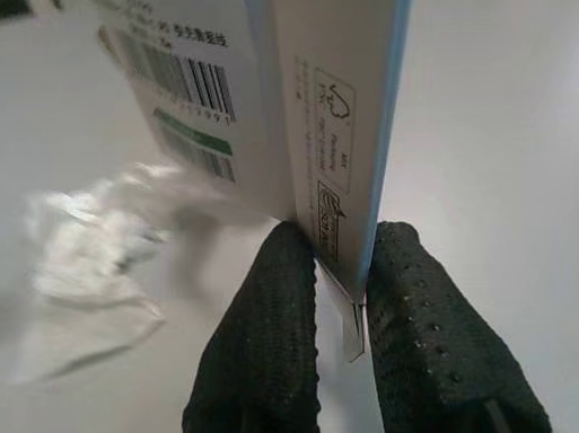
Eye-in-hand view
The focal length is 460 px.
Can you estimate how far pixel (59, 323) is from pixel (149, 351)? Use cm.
4.0 cm
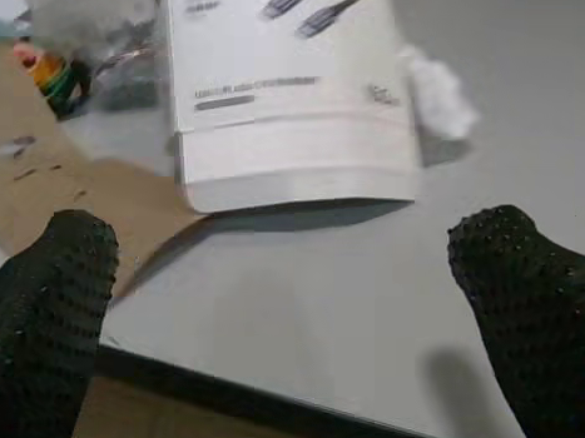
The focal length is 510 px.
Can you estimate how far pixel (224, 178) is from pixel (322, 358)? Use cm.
6.8 cm
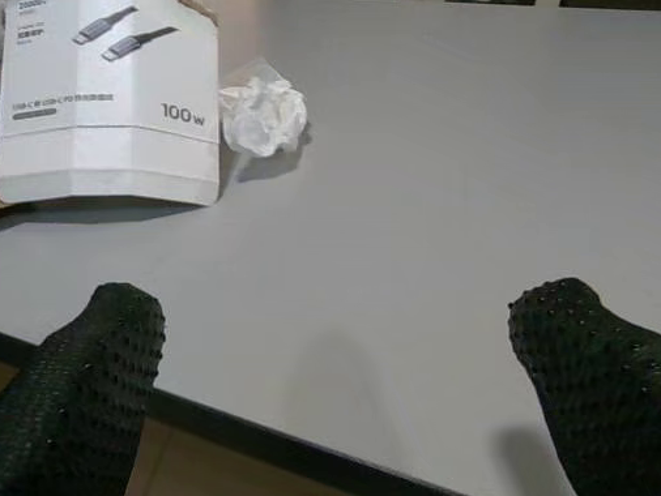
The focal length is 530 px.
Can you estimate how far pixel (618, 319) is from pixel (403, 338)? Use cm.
9.0 cm
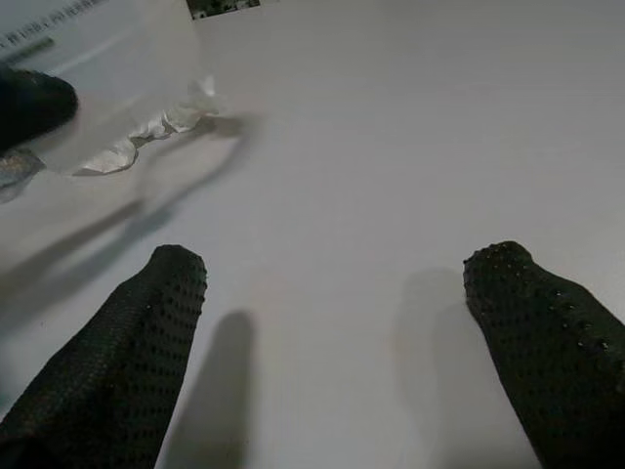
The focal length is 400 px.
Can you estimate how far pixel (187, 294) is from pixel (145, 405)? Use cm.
2.4 cm
